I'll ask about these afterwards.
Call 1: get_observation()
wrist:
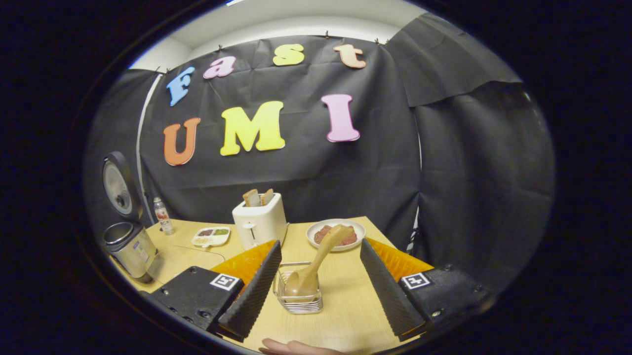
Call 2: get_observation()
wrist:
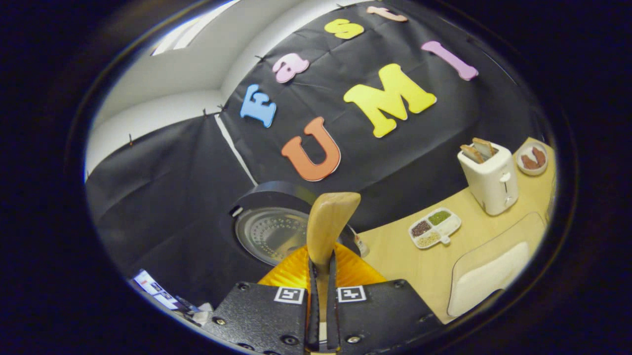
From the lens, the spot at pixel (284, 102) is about 0.797 m away.
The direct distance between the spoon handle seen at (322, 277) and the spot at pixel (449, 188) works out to 0.728 m.
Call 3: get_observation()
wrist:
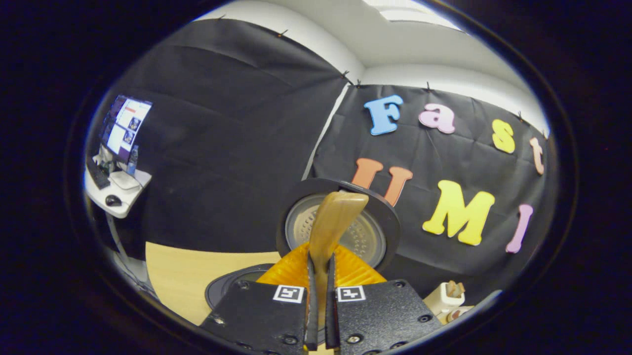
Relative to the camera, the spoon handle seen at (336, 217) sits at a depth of 0.100 m.
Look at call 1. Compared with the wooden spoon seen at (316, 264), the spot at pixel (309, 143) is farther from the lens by 0.531 m.
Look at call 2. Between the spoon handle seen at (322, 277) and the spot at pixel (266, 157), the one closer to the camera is the spoon handle seen at (322, 277).
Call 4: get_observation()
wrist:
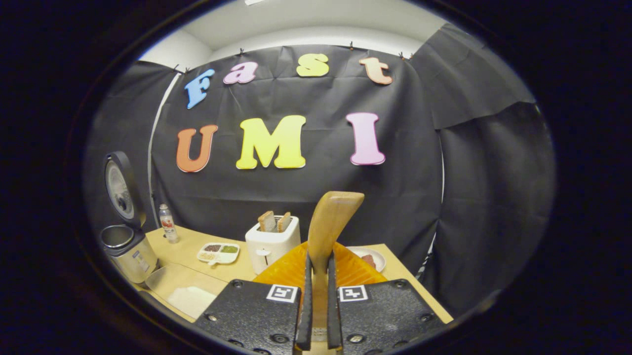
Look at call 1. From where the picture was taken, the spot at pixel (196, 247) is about 0.412 m away.
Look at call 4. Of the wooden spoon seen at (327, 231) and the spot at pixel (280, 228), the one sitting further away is the spot at pixel (280, 228).
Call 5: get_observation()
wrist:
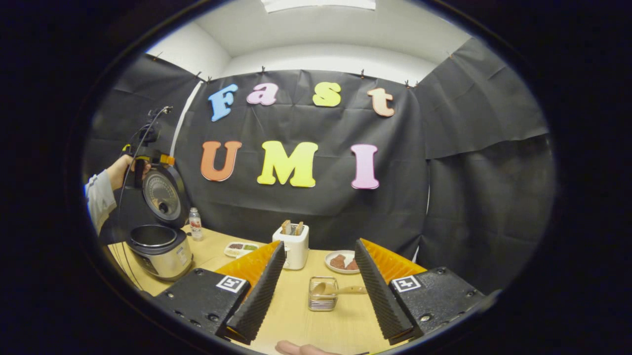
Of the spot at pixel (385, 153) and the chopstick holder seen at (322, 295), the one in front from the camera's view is the chopstick holder seen at (322, 295).
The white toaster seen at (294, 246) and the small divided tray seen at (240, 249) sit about 0.314 m from each other.
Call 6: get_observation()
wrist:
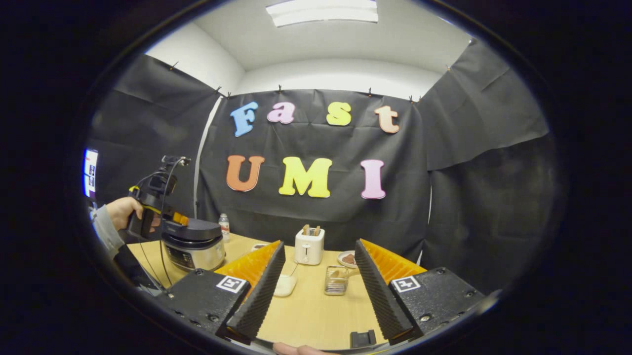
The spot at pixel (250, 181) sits 1.115 m from the camera.
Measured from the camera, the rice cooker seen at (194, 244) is 0.349 m away.
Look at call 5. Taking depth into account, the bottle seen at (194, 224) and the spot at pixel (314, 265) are 0.621 m apart.
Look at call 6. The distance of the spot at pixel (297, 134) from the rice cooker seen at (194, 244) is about 1.051 m.
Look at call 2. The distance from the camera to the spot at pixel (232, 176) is 0.940 m.
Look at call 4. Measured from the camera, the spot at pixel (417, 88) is 0.718 m away.
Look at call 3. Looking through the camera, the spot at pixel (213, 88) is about 0.605 m away.
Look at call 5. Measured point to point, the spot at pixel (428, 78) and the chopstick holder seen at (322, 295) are 1.556 m apart.
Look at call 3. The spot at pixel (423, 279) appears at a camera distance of 0.478 m.
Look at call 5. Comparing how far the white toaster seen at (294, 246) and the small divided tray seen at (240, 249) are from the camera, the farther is the small divided tray.
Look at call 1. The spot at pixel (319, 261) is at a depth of 0.239 m.
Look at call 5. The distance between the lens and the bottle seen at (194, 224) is 0.595 m.
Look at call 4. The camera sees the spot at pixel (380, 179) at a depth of 0.737 m.
